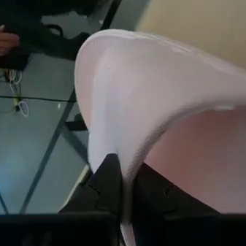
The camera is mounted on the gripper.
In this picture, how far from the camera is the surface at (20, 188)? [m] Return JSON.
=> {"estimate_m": 2.15}
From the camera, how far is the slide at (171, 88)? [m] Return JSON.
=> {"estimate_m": 0.09}
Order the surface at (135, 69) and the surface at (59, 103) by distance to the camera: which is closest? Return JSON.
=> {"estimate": "surface at (135, 69)"}
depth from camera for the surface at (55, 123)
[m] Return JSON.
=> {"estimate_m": 1.83}
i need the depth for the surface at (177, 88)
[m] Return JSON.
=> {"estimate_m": 0.09}
